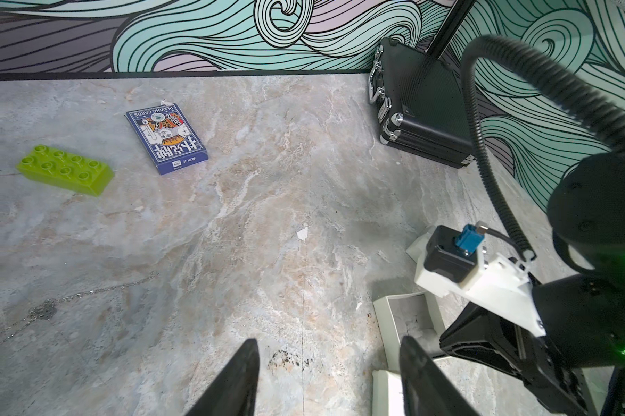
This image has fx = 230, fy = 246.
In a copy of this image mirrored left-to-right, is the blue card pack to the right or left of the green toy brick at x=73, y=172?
left
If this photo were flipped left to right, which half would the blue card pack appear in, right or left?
right
